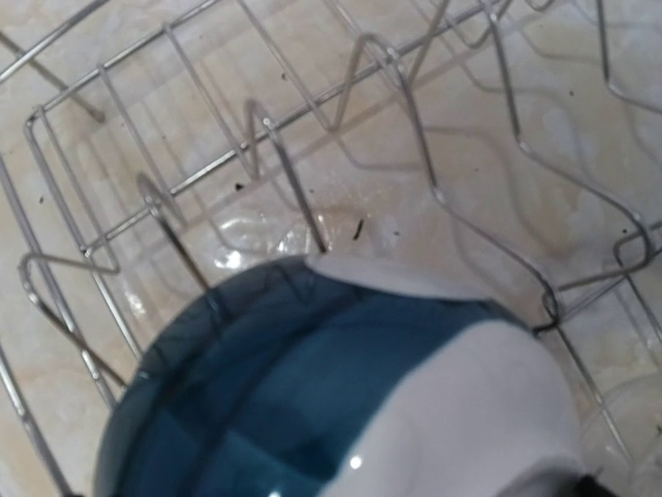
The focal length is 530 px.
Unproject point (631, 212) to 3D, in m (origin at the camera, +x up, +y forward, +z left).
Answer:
(0.014, 0.192, -0.122)

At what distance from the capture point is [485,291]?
0.195 meters

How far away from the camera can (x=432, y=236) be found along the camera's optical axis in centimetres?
19.9

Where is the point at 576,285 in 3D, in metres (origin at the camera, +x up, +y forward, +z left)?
(-0.014, 0.192, -0.097)

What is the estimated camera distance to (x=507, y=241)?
0.196 m

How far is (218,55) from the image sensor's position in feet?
0.709

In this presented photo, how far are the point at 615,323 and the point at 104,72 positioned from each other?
240 mm

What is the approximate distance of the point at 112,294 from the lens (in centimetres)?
20.9

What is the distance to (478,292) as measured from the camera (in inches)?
7.69

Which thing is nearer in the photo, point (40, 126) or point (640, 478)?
point (640, 478)

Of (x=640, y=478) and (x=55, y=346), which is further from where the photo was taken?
(x=55, y=346)

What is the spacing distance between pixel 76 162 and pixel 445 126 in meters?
0.158

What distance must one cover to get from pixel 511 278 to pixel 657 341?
0.215ft

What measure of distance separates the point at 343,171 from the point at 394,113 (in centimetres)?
3.1

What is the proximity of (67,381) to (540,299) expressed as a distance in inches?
7.70

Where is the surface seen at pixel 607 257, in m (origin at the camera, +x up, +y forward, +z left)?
(-0.003, 0.192, -0.110)

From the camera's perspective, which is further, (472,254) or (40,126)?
(40,126)

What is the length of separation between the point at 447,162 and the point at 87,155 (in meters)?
0.153

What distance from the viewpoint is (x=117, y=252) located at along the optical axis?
21.1cm

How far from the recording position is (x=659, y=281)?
0.619ft

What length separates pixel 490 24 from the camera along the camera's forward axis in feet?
0.676
